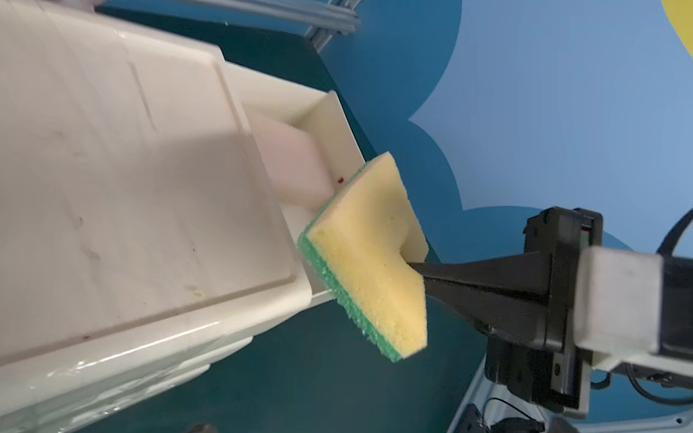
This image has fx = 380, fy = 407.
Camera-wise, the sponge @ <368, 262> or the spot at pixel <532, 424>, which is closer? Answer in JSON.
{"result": "sponge @ <368, 262>"}
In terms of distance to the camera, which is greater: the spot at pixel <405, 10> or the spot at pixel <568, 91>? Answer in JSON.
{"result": "spot at pixel <405, 10>"}
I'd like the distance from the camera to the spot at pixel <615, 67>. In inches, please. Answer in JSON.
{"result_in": 21.3}
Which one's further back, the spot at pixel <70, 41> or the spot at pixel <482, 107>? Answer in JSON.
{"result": "spot at pixel <482, 107>"}
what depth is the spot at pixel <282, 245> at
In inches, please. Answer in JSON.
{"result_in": 9.4}
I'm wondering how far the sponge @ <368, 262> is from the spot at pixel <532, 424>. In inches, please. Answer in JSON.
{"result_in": 18.0}
